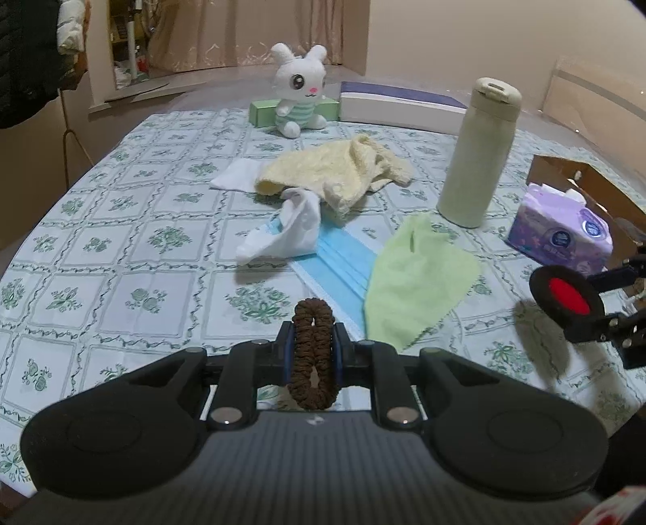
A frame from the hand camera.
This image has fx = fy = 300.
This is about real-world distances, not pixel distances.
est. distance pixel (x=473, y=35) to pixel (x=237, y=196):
1599 millimetres
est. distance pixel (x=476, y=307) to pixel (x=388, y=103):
526 millimetres
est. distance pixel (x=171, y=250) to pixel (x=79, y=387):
164 millimetres
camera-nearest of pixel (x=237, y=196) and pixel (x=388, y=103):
pixel (x=237, y=196)
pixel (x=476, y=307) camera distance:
241 millimetres
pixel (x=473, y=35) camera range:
1094 millimetres
